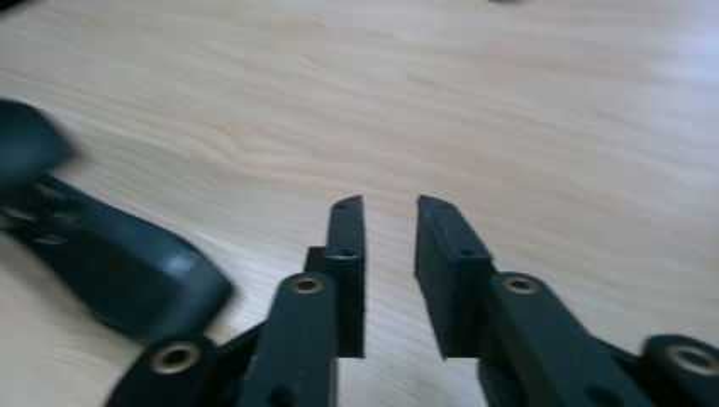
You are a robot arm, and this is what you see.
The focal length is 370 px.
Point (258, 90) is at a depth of 27.8 centimetres.
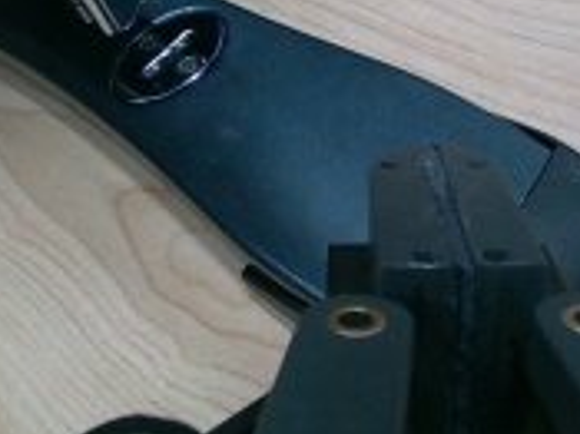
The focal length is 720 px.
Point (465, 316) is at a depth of 7.2 centimetres.
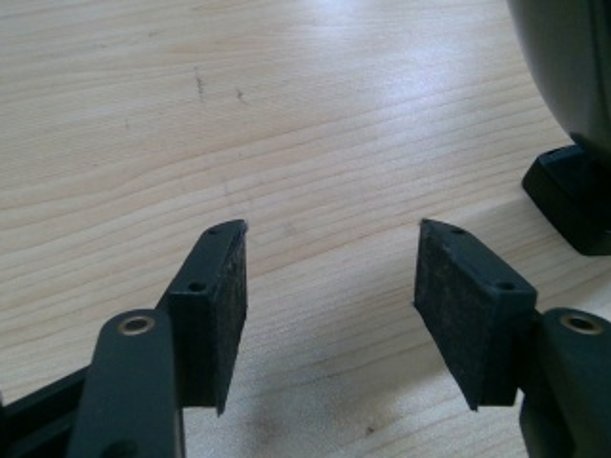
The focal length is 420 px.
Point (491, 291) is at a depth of 7.4 centimetres.
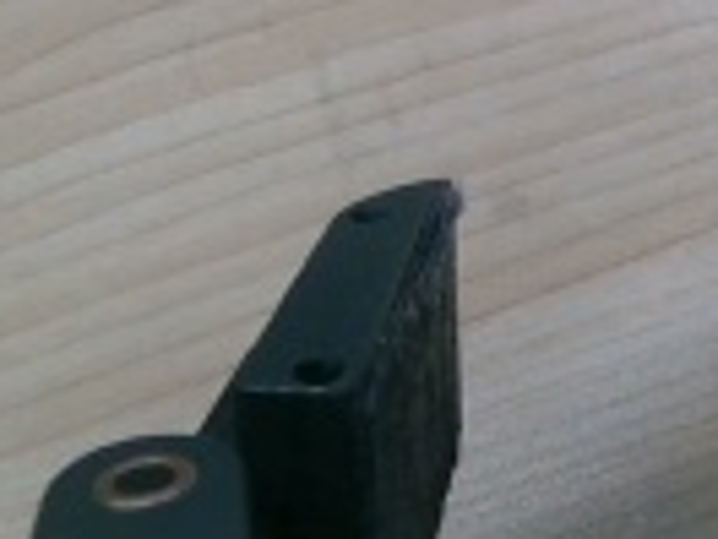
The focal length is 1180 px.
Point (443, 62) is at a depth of 18.4 centimetres.
